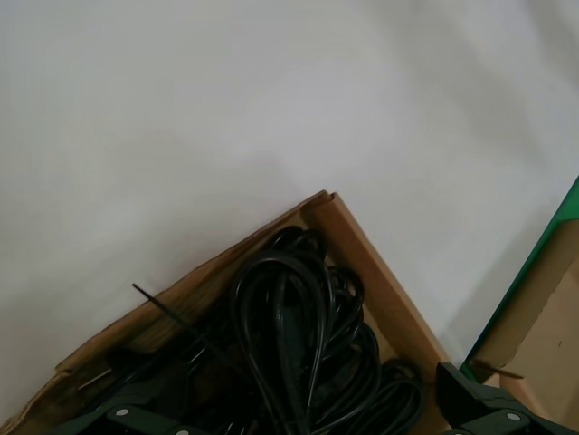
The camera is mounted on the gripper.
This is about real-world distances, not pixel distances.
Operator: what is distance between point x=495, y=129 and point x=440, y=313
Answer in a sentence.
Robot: Between point x=495, y=129 and point x=440, y=313, the distance is 22.8 centimetres.
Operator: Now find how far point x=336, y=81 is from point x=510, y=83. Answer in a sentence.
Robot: Going straight from point x=510, y=83 to point x=336, y=81 covers 25.9 centimetres.
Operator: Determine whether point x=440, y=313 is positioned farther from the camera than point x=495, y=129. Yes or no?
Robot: no
